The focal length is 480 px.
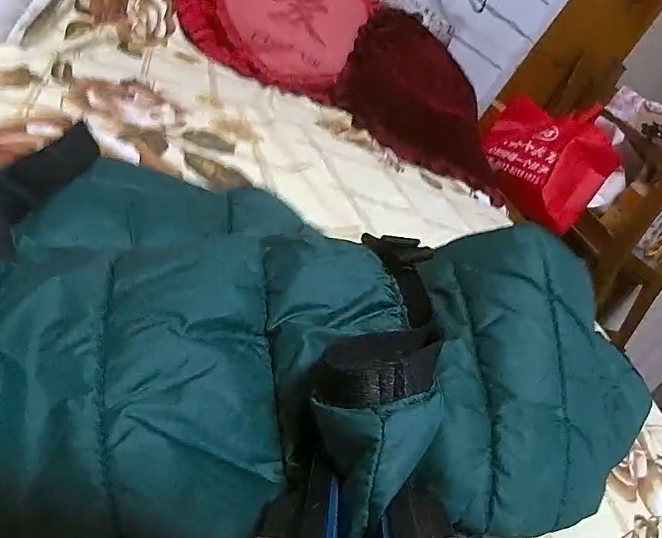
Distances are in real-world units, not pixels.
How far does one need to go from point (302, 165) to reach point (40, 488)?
42.1 cm

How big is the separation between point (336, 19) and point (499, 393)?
2.874ft

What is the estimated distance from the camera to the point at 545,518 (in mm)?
195

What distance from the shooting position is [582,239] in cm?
108.9

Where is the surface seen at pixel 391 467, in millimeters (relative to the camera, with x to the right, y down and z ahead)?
(12, 40, 90)

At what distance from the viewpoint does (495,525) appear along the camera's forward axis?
183 millimetres

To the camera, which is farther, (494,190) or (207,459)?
(494,190)

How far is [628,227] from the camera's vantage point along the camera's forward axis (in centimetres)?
103.4

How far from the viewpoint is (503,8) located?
105.3cm

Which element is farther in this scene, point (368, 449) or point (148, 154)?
point (148, 154)

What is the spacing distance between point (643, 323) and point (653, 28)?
1017 mm

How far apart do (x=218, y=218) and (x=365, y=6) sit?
0.86 meters

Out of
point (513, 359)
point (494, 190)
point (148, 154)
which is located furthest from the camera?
point (494, 190)

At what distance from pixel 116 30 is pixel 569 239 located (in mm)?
1098

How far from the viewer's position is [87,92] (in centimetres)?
39.4

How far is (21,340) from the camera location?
0.443ft

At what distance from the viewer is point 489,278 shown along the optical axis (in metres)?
0.25

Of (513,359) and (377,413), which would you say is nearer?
(377,413)

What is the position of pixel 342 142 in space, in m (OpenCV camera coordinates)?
(0.014, -0.172, 0.633)

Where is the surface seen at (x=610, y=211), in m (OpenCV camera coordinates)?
(0.733, -0.177, 1.113)

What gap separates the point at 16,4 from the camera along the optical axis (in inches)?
16.52

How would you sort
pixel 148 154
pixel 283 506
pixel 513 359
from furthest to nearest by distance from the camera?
pixel 148 154, pixel 513 359, pixel 283 506

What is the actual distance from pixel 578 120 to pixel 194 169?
1127 mm
